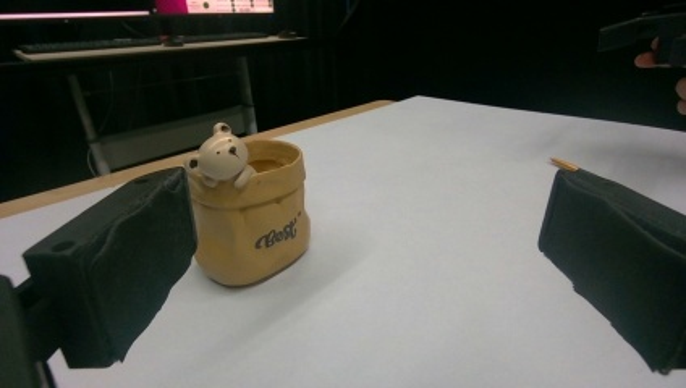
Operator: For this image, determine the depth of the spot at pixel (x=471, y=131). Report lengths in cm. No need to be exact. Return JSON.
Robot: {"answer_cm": 53}
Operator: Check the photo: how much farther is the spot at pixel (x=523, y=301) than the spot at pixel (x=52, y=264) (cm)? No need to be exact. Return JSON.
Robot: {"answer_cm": 17}
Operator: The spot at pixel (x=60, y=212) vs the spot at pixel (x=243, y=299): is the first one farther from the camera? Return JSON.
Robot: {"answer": true}
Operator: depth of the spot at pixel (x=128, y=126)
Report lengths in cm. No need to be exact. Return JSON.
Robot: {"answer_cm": 180}
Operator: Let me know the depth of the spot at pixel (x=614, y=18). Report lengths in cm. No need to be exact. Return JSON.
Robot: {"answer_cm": 84}
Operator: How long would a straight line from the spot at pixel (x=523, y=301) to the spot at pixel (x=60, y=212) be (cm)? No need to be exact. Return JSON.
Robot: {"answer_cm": 41}
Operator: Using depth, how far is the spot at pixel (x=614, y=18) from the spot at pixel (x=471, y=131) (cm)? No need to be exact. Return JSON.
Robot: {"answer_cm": 64}
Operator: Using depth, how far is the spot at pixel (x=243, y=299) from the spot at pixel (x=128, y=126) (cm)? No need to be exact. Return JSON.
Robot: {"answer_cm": 194}
